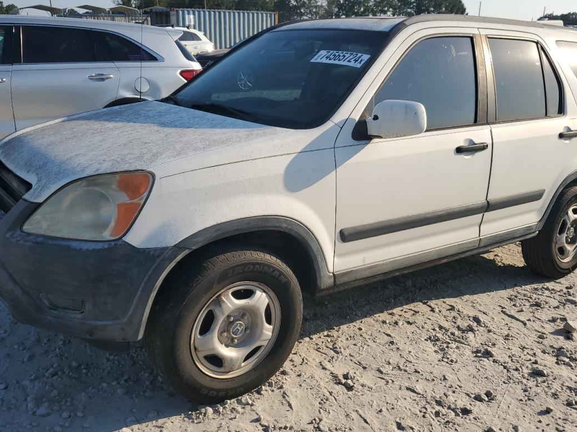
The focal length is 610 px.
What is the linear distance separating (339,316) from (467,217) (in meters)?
1.01

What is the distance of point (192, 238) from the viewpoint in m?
2.58

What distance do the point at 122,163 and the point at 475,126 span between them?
2.11 m

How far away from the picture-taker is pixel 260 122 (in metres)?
3.12

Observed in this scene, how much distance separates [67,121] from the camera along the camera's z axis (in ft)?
11.5

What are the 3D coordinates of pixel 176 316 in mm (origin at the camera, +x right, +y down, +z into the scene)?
(-481, 433, 2606)

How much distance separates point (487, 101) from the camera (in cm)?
368

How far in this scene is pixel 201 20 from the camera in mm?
29899

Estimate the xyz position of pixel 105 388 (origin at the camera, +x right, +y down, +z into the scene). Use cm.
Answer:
(-90, 85, 301)

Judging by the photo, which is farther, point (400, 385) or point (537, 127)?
point (537, 127)

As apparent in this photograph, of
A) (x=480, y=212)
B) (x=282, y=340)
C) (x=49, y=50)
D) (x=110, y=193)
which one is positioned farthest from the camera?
(x=49, y=50)

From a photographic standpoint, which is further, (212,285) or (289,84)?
(289,84)

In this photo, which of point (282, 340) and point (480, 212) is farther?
point (480, 212)

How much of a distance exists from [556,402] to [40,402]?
2.52 metres

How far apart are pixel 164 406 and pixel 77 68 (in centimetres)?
521

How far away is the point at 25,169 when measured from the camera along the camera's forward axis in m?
2.84

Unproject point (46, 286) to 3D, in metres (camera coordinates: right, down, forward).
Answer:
(-1.00, 0.29, 2.51)

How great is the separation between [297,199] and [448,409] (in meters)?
1.26

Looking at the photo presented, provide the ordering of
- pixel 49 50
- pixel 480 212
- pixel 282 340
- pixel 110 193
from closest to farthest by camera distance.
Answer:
1. pixel 110 193
2. pixel 282 340
3. pixel 480 212
4. pixel 49 50

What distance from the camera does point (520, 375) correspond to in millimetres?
3263

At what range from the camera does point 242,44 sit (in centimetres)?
427

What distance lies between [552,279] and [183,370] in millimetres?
3132

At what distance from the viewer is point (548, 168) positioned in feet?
13.3
